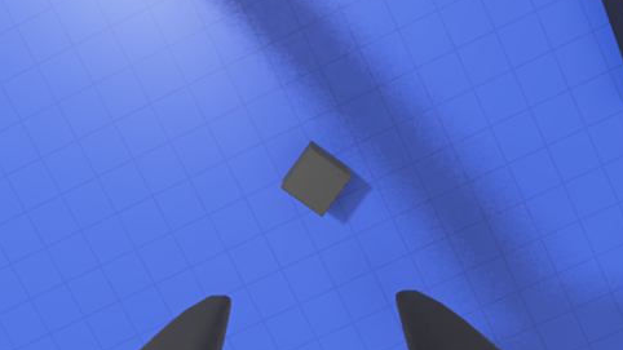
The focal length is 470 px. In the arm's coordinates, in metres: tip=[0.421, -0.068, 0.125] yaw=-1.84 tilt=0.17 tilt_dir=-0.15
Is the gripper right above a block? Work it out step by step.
Block: pixel (317, 178)
Spot straight below the gripper: (315, 186)
Offset right in the picture ≈ 0.002 m
Offset up in the picture ≈ 0.006 m
Picture right, in the arm's axes = (cos(yaw), sin(yaw)) = (cos(-1.84), sin(-1.84)) = (-0.266, -0.964)
Picture up, in the arm's axes = (-sin(yaw), cos(yaw)) = (0.964, -0.266)
Move = offset right * picture right + offset up * picture up = 0.002 * (-0.266, -0.964) + 0.006 * (0.964, -0.266) = (0.005, -0.004) m
New position = tip + move = (0.421, -0.068) + (0.005, -0.004) = (0.426, -0.072) m
Distance to move = sqrt(0.005^2 + (-0.004)^2) = 0.006 m
Lined up (within 0.02 m)? 0.006 < 0.02, so yes
